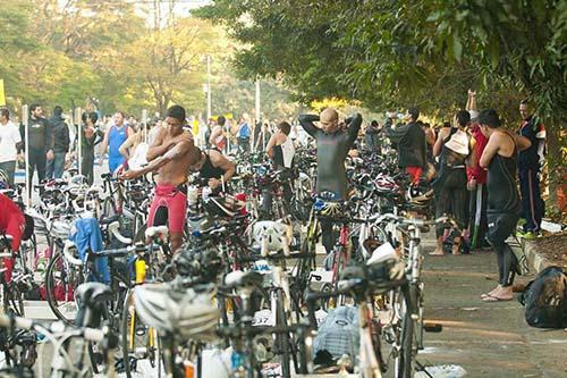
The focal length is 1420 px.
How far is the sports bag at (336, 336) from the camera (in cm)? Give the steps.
Endpoints: (336, 307), (336, 359)
Physical size ≈ 32.1 cm
Apparent size = 359 - 307 = 52 px
Depth = focal length × physical size / apparent size = 1420 × 32.1 / 52 = 876.6 cm
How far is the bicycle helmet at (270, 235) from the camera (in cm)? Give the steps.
Endpoints: (250, 234), (291, 234)
Physical size ≈ 29.6 cm
Apparent size = 291 - 250 = 41 px
Depth = focal length × physical size / apparent size = 1420 × 29.6 / 41 = 1025.2 cm
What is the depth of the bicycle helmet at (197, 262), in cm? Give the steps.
Endpoints: (173, 264), (222, 264)
Physical size ≈ 23.0 cm
Apparent size = 222 - 173 = 49 px
Depth = focal length × physical size / apparent size = 1420 × 23.0 / 49 = 666.5 cm
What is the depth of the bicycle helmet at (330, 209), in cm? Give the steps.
Endpoints: (313, 206), (343, 211)
Physical size ≈ 28.0 cm
Apparent size = √((343 - 313)² + (211 - 206)²) = 30 px
Depth = focal length × physical size / apparent size = 1420 × 28.0 / 30 = 1325.3 cm
